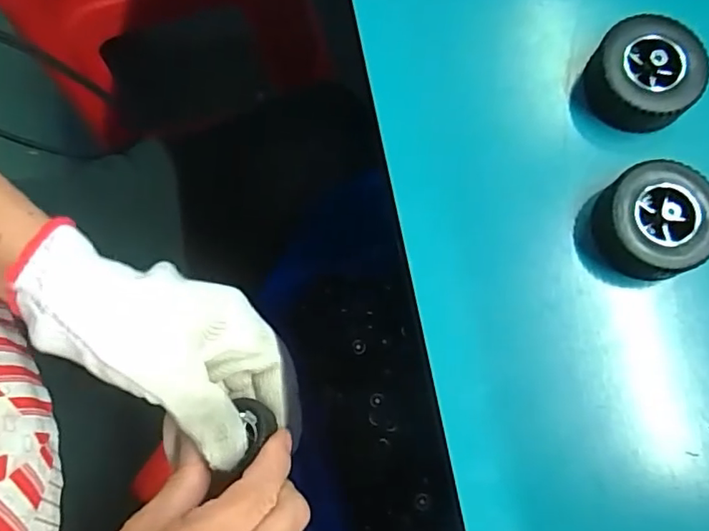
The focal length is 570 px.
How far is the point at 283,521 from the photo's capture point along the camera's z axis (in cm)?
24.7

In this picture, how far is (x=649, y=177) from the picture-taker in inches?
7.49

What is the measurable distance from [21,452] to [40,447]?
0.013 meters

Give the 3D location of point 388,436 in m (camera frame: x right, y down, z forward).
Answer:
(0.051, 0.257, 0.852)

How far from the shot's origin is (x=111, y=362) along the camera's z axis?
0.837ft

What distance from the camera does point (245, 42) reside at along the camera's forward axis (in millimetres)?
622

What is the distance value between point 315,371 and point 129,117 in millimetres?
459

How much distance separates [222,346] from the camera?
280 mm

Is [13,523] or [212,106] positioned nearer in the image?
[13,523]

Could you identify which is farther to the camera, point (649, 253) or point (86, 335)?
point (86, 335)

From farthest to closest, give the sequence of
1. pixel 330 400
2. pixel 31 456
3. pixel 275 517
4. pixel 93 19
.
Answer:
pixel 330 400
pixel 93 19
pixel 31 456
pixel 275 517

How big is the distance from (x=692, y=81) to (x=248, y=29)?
0.512 meters

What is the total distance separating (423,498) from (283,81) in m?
0.590

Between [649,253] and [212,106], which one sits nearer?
[649,253]

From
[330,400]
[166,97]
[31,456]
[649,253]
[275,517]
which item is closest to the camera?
[649,253]

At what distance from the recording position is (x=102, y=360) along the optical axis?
25.5 cm

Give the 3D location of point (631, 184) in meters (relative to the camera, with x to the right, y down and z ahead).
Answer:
(0.091, -0.027, 0.189)

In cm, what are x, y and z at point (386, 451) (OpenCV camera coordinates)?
(4.8, 27.6, 84.4)

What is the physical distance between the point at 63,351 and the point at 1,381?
0.036m

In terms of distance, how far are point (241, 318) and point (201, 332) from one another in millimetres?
21

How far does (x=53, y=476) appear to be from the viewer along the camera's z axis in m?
0.285

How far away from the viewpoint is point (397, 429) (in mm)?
853

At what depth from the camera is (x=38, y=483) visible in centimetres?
27.5
